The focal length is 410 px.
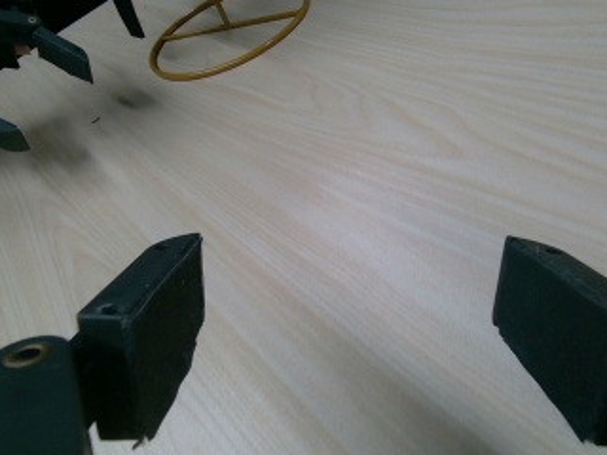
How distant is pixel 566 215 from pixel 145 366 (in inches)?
6.46

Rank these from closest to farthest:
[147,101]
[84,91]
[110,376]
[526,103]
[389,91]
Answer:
[110,376]
[526,103]
[389,91]
[147,101]
[84,91]

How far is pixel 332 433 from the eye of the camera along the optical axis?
0.463 ft

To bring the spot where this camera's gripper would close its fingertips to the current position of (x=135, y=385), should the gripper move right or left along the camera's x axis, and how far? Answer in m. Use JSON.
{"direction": "left", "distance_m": 0.037}

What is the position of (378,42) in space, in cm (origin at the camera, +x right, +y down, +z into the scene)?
(5.2, -12.8, 28.5)

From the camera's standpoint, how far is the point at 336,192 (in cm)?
20.9

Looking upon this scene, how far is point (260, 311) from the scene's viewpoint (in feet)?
0.592

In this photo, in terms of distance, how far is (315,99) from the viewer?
0.266 m

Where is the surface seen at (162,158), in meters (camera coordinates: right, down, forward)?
(-0.096, -0.047, 0.282)

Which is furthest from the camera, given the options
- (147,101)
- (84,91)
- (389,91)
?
(84,91)

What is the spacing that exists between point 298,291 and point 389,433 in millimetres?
68

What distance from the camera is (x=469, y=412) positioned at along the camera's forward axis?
0.432ft

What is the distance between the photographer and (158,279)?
0.074m

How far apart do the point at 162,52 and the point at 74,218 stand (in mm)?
210

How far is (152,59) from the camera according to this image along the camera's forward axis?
1.269 ft

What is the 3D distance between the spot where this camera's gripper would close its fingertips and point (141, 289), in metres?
0.056

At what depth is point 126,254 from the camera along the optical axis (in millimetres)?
233

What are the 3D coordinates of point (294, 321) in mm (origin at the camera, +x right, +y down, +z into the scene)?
(-3, 39, 172)

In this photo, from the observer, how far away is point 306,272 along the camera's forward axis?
0.608 feet

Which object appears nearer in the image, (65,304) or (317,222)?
(317,222)

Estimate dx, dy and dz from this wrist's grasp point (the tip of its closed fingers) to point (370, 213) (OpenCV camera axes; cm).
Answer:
(2.2, -1.3, 8.2)

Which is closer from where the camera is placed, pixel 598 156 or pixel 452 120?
pixel 598 156

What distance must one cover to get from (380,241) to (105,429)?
5.35 inches

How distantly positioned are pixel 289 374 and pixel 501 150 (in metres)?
0.140

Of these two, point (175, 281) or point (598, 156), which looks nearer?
point (175, 281)

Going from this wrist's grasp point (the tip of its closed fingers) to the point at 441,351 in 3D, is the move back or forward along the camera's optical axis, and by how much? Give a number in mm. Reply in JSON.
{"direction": "forward", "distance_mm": 34}

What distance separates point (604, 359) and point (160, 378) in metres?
0.074
